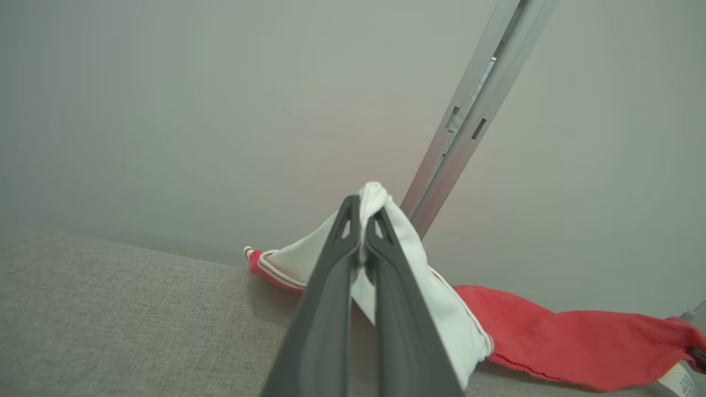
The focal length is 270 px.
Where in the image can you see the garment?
[562,342]

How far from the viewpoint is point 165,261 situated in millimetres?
217

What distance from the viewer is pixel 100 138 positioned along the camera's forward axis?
1.254 ft

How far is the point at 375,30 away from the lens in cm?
35.0

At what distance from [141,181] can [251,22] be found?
29.8 cm

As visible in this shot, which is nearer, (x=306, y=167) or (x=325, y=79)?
(x=325, y=79)

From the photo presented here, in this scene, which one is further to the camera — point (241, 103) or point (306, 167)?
point (306, 167)

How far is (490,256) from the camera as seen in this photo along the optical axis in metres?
0.558

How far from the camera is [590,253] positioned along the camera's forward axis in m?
0.582

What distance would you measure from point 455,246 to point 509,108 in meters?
0.272

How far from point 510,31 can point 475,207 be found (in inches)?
11.25

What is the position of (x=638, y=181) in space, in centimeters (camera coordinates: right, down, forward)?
(56.4, -1.6, 50.4)

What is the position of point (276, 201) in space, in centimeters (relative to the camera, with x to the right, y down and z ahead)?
(-12.8, 2.0, 45.4)

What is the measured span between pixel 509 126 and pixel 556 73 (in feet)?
0.325

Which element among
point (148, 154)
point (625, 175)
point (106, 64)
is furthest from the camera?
point (625, 175)

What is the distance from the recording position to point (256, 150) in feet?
1.351

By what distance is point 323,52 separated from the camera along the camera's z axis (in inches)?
14.05

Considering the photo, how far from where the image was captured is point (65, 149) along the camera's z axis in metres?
0.385
